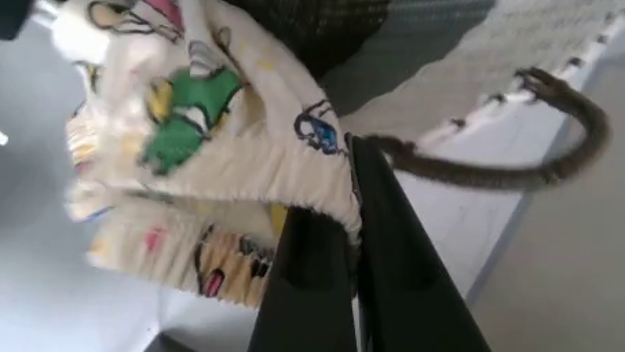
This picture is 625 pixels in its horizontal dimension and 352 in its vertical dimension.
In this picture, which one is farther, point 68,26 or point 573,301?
point 573,301

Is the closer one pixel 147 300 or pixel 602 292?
pixel 147 300

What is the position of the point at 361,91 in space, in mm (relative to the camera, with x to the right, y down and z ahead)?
(45, -78, 410)

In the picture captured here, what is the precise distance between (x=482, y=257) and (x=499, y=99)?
2.570ft

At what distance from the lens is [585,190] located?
3.054ft

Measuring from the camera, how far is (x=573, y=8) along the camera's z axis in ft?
1.169

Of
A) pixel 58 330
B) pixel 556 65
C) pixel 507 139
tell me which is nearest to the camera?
pixel 556 65

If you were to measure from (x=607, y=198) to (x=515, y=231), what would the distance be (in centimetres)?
18.7

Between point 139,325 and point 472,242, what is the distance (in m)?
0.667

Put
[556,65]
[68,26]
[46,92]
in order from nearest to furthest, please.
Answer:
[68,26] → [556,65] → [46,92]

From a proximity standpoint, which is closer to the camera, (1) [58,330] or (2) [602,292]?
(1) [58,330]

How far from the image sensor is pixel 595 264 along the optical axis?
2.815 feet

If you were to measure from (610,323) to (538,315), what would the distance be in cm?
11.9

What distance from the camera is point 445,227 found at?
35.57 inches

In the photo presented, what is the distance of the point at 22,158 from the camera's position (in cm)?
53.7

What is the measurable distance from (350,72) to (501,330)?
0.691 meters

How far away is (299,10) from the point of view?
608mm

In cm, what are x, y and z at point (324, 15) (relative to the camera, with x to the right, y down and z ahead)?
(1.6, -22.3, 61.5)

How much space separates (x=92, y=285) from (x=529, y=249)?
831 mm

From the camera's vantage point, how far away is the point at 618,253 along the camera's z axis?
0.841 meters

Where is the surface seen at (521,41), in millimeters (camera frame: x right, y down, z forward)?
(166, -107, 354)

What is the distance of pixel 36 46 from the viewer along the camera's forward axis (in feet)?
1.696

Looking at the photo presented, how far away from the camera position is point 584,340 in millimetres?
814
